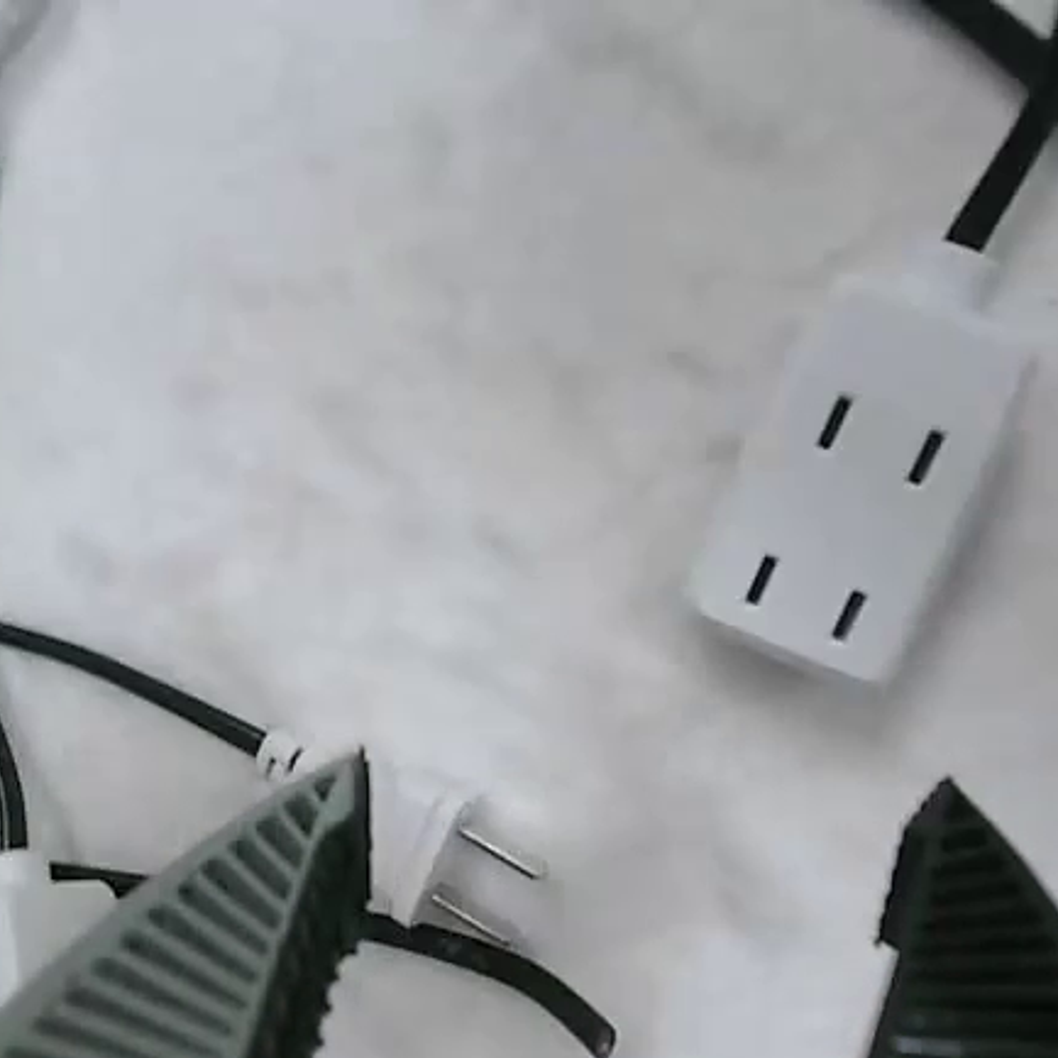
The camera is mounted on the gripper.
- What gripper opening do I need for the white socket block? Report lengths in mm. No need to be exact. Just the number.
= 29
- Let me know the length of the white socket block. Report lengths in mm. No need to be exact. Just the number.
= 51
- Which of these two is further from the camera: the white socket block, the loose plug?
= loose plug
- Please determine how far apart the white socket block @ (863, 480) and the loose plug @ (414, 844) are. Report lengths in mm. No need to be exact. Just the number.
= 91
